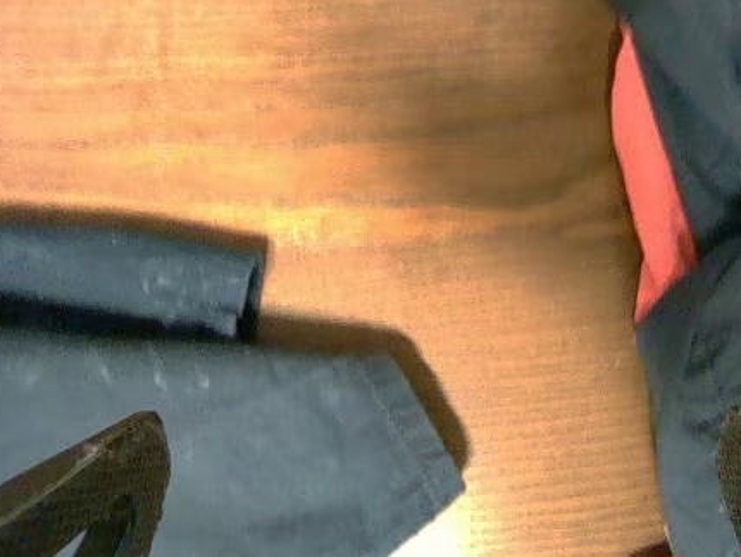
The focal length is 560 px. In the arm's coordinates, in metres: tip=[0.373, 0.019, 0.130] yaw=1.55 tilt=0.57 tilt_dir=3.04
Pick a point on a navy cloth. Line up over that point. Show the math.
Navy cloth: at (69, 328)
Going straight down, the gripper lands at: (421, 380)
Offset right in the image ≈ -0.143 m
Offset up in the image ≈ 0.019 m
Image right, in the arm's axes = (cos(yaw), sin(yaw)) = (cos(1.55), sin(1.55)) = (0.021, 1.000)
Image up, in the arm's axes = (-sin(yaw), cos(yaw)) = (-1.000, 0.021)
Move = offset right × image right + offset up × image up = -0.143 × (0.021, 1.000) + 0.019 × (-1.000, 0.021) = (-0.022, -0.143) m
Goal = tip + move = (0.373, 0.019) + (-0.022, -0.143) = (0.351, -0.124) m
Distance to move = √((-0.022)² + (-0.143)²) = 0.145 m
Lined up already (within 0.02 m)? 0.145 ≥ 0.02, so no
